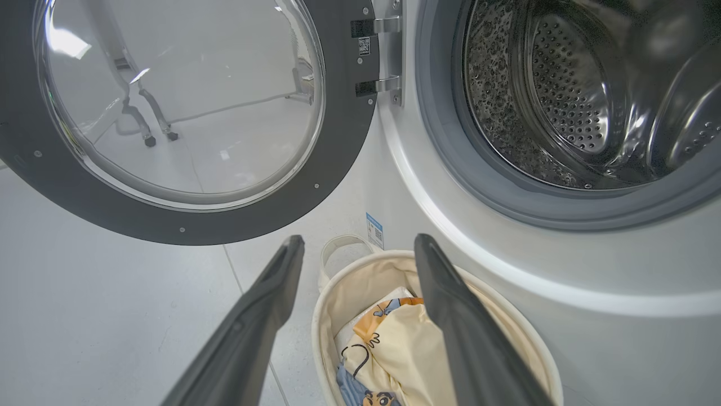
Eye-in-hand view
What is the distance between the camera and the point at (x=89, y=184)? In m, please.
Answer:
About 0.344 meters.
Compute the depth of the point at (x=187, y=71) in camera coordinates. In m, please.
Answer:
About 0.323 meters.
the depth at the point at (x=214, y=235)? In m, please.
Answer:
About 0.450 meters.
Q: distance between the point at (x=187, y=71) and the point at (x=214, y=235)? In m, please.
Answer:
About 0.247 meters.
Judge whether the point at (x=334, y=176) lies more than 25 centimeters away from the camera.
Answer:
Yes.
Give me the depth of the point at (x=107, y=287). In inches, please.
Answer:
About 28.6 inches.
